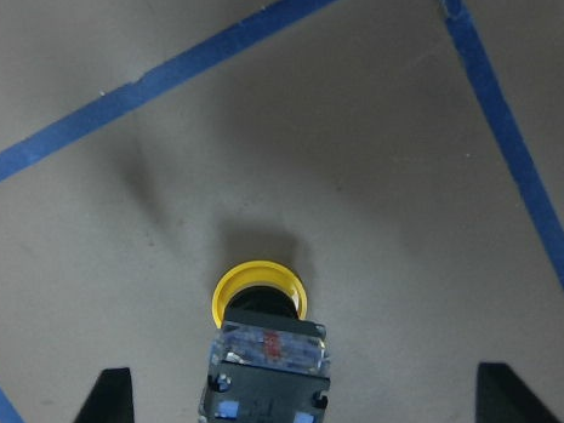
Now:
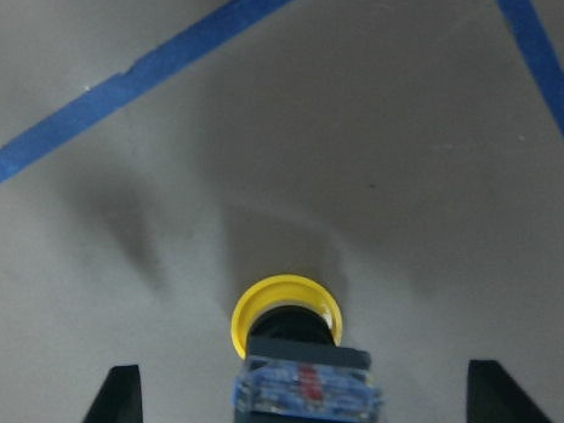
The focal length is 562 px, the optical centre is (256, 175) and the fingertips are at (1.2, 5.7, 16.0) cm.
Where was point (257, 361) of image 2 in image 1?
[231, 325]
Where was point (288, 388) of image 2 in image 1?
[253, 346]
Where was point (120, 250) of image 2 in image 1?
[122, 232]
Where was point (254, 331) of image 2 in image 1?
[231, 304]
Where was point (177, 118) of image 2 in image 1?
[177, 123]
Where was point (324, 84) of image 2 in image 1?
[303, 101]
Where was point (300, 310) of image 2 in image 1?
[271, 290]
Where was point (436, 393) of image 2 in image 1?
[385, 369]
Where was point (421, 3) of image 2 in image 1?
[389, 38]
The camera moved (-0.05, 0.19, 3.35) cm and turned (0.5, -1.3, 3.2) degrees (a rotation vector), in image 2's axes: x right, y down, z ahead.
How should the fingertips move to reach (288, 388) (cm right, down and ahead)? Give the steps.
Match in image 1: (253, 346)
Lens distortion: small
Corrected for the turn = (253, 346) rotated by (-0.5, 1.3, -3.2) degrees = (275, 351)
Disparity in y = 351 - 388 = -37 px
Pixels from centre = 351 - 175 = 176 px
Depth = (focal length * move down - pixels from centre * move ahead) / disparity = (562 * 0.19 - 176 * 3.35) / (-37) = (106.78 - 589.6) / (-37) = -482.82 / (-37) = 13.0 cm
Right of the camera = (x - centre x) * depth / focal length = (288 - 256) * 13.0 / 562 = 0.7 cm
Down from the camera = (y - centre y) * depth / focal length = (388 - 175) * 13.0 / 562 = 4.9 cm
Offset = (right, down, depth) - fingertips = (0.7, 4.9, 13.0) - (1.2, 5.7, 16.0) = (-0.5, -0.8, -3.0) cm
Between the fingers? maybe
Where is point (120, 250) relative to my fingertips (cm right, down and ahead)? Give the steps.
Match in image 1: (122, 232)
Lens distortion: small
Corrected for the turn = (122, 232) rotated by (-0.5, 1.3, -3.2) degrees = (139, 244)
Disparity in x = 139 - 120 = 19 px
Pixels from centre = 139 - 256 = -117 px
Depth = (focal length * move right - pixels from centre * move ahead) / disparity = (562 * (-0.05) - (-117) * 3.35) / 19 = (-28.1 - (-391.95)) / 19 = 363.85 / 19 = 19.2 cm
Right of the camera = (x - centre x) * depth / focal length = (120 - 256) * 19.2 / 562 = -4.6 cm
Down from the camera = (y - centre y) * depth / focal length = (250 - 175) * 19.2 / 562 = 2.6 cm
Offset = (right, down, depth) - fingertips = (-4.6, 2.6, 19.2) - (1.2, 5.7, 16.0) = (-5.8, -3.1, 3.2) cm
Between the fingers? no
